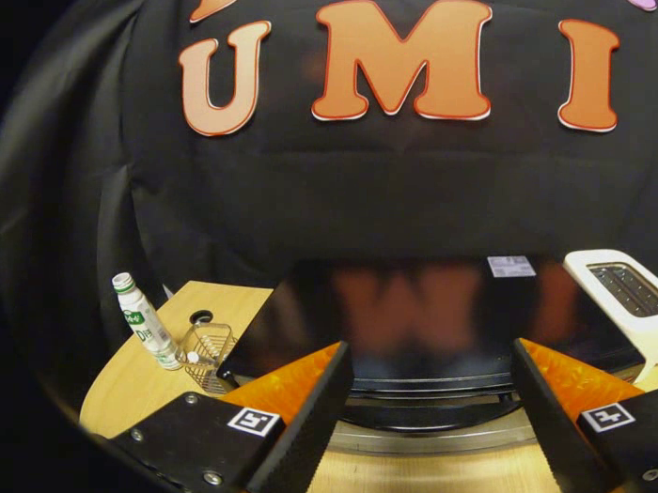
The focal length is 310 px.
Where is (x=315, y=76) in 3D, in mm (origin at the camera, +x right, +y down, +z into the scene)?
(-52, -370, 518)

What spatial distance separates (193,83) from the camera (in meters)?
0.607

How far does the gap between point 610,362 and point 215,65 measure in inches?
33.91

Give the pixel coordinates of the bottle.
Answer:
(143, 322)

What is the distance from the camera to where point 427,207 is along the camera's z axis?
574 millimetres

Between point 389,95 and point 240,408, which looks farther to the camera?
point 389,95

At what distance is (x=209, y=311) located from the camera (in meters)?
0.582

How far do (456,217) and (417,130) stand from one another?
8.28 inches

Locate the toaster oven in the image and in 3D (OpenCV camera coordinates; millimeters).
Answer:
[419,322], at (68, 70, 228)

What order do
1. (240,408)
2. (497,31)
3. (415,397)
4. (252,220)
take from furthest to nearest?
(252,220) → (497,31) → (415,397) → (240,408)

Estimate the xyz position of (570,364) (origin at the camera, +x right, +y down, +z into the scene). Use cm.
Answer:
(9.2, 6.0, 8.9)

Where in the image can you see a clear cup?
[208,352]

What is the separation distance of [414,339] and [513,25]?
63.1cm

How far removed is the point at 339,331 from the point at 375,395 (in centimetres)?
7.2

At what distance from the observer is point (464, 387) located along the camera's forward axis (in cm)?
15.6

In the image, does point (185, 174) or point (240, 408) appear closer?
point (240, 408)

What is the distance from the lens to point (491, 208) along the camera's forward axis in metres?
0.537

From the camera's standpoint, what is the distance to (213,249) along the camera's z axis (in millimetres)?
835

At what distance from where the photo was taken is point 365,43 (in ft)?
1.503

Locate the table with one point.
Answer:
(428, 491)

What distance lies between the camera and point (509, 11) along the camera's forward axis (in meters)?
0.341
